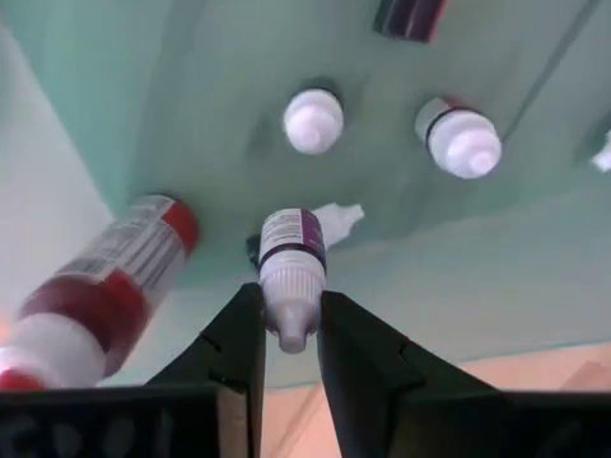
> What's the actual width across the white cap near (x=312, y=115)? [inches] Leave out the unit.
0.7
